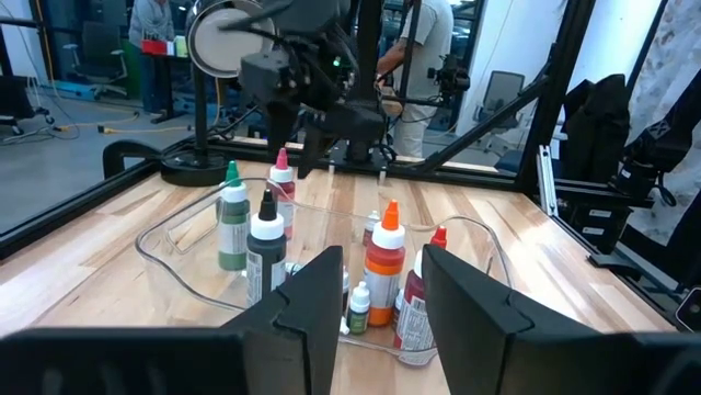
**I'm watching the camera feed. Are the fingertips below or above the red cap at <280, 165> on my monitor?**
below

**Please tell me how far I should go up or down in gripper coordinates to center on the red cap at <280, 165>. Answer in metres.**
down: 0.052

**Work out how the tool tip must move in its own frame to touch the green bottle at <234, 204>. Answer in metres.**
left: 0.133 / down: 0.072 / forward: 0.244

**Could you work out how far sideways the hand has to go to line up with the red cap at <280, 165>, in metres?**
left: 0.101

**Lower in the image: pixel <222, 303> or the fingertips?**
pixel <222, 303>

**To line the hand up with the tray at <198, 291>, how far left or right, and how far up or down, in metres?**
left: 0.168 / down: 0.153

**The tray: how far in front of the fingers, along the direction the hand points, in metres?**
0.209

